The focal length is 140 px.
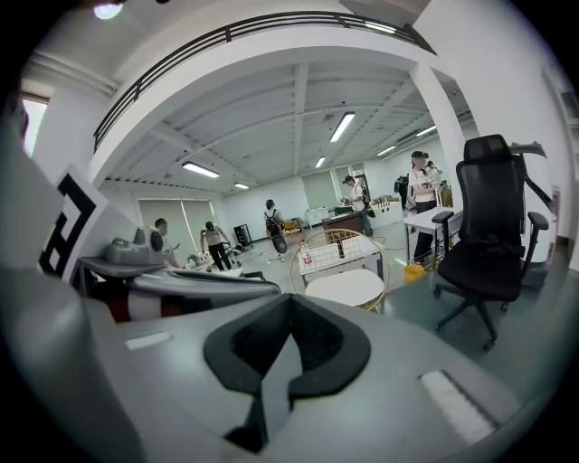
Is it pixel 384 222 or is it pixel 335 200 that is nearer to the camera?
pixel 384 222

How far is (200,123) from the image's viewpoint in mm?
1498

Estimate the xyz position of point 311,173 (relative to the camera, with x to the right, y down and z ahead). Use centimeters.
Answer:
(78.3, -215.5, 493.4)

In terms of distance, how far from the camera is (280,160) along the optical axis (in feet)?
13.637

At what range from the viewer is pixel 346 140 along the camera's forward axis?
357.9 centimetres

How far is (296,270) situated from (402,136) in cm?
544.7

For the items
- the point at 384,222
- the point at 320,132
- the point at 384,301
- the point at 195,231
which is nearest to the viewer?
the point at 384,301

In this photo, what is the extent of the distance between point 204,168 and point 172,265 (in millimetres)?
1977

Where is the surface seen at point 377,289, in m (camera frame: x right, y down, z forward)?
(0.406, 0.282, 0.547)

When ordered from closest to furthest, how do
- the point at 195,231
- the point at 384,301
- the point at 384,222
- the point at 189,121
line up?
the point at 384,301 → the point at 189,121 → the point at 384,222 → the point at 195,231

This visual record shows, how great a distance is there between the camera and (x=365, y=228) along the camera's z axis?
3.037 meters

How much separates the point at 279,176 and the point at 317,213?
197.4cm

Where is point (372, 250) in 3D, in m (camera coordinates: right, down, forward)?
(0.633, 0.165, 0.966)

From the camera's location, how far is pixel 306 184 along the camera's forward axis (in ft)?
16.304

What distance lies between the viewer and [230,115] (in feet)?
5.186

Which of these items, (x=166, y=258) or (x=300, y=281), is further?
(x=300, y=281)

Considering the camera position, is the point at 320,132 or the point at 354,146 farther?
the point at 354,146

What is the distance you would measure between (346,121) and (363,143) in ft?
8.616

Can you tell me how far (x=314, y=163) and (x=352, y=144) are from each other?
1.520 metres

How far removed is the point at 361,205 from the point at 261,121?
8.710 feet

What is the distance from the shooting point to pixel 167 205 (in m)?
3.236

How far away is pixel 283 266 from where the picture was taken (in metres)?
3.071

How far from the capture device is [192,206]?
4366 mm
